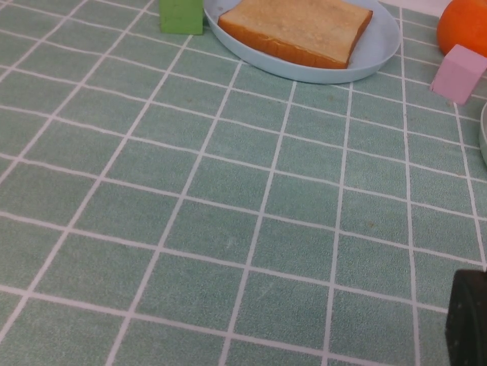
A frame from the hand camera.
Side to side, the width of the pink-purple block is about 34 mm.
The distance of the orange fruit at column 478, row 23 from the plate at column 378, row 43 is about 91 mm.
